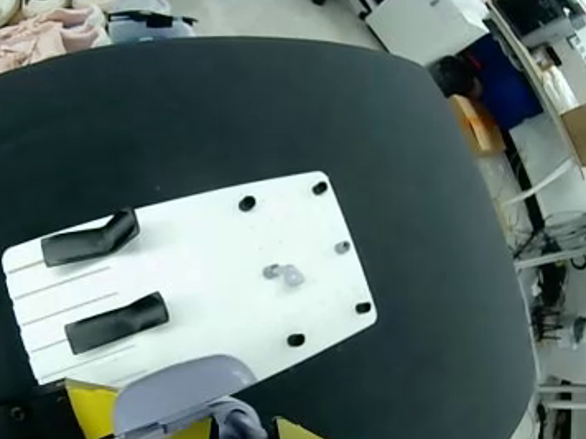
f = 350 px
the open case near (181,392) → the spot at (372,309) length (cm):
27.1
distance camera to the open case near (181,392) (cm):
8.6
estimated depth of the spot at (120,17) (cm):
99.0
